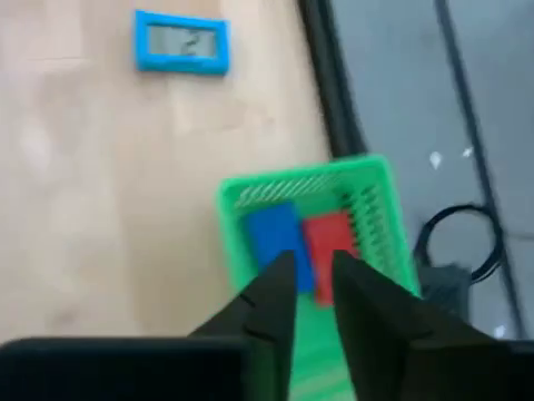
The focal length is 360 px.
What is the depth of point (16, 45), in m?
0.226
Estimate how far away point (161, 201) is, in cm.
24.3
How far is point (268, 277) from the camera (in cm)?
8.4
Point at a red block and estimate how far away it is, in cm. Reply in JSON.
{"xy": [328, 234], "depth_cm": 25.2}
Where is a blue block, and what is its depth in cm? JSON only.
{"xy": [274, 230], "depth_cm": 24.6}
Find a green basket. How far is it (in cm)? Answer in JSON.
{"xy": [348, 184], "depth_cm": 26.1}
